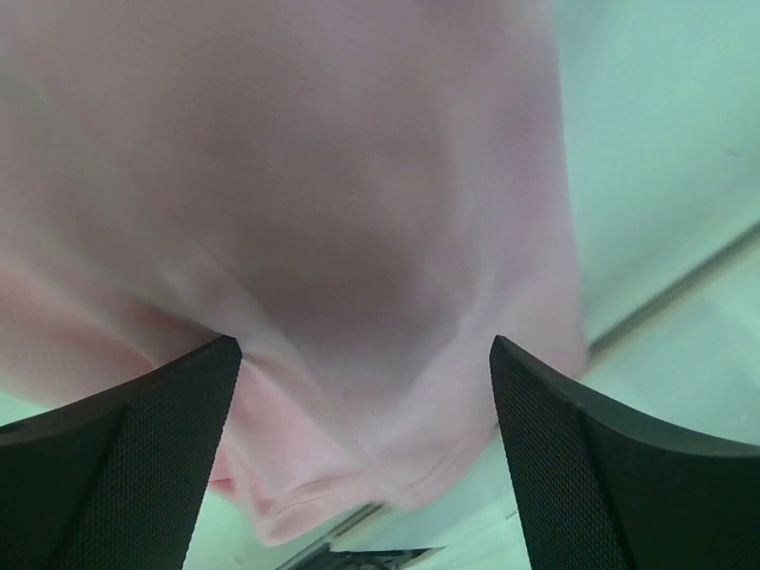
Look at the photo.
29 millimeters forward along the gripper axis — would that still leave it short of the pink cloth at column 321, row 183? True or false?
false
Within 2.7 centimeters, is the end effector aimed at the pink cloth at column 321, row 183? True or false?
false
